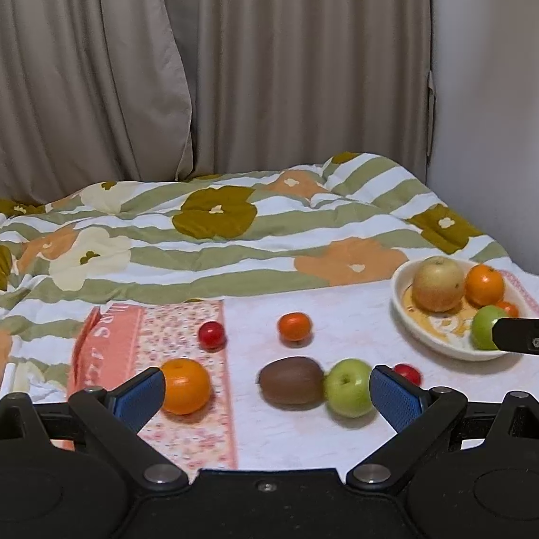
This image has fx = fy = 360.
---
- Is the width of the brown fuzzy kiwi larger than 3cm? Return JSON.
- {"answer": true}
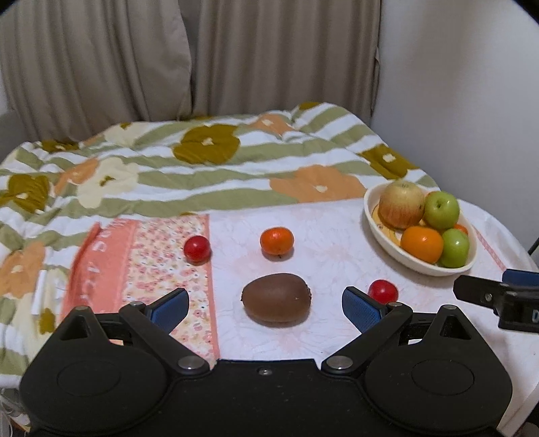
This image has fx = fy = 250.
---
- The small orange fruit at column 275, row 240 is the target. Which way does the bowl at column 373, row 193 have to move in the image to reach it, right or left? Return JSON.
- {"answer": "left"}
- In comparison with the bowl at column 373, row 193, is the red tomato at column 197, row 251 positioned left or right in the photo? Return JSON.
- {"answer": "left"}
